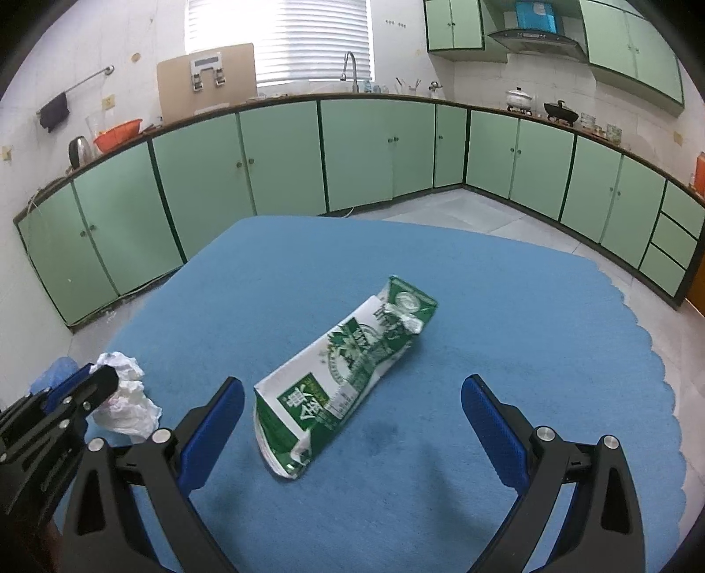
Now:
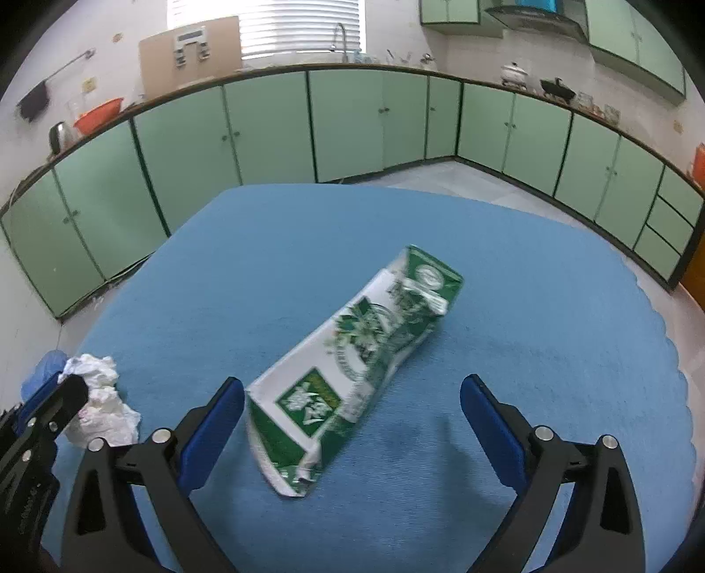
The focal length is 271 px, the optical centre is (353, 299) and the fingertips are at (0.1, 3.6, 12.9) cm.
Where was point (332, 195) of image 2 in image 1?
[336, 228]
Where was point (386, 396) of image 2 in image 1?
[369, 399]
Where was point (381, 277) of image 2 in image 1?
[370, 302]
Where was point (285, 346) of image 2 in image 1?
[287, 356]
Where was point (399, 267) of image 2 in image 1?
[386, 294]
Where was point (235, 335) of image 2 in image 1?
[246, 347]
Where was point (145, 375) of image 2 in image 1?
[165, 377]
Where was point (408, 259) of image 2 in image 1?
[390, 288]
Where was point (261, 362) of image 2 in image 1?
[267, 370]
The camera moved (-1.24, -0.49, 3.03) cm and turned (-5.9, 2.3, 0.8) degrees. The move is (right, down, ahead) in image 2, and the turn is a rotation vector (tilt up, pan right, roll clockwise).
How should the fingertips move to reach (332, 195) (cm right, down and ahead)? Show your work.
Match in image 1: (336, 228)
Lens distortion: small
Without the rotation = (336, 228) rotated by (5.9, -2.3, -0.8) degrees = (323, 197)
Disparity in x = 323 − 332 = -9 px, too small to triangulate
Depth by eye ≈ 30.0 cm
Right of the camera ≈ -2.4 cm
Down from the camera ≈ -12.3 cm
From the fingertips = (right, down, depth) − fingertips = (-2.4, -12.3, 30.0) − (0.1, 3.6, 12.9) = (-2.5, -15.9, 17.1) cm
Would the fingertips close on that exact spot? no
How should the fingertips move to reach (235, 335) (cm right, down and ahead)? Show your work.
Match in image 1: (246, 347)
Lens distortion: too large to triangulate
Depth by eye ≈ 16.5 cm
Right of the camera ≈ -7.7 cm
Down from the camera ≈ 2.3 cm
From the fingertips = (right, down, depth) − fingertips = (-7.7, 2.3, 16.5) − (0.1, 3.6, 12.9) = (-7.8, -1.3, 3.6) cm
Would the fingertips close on that exact spot? no
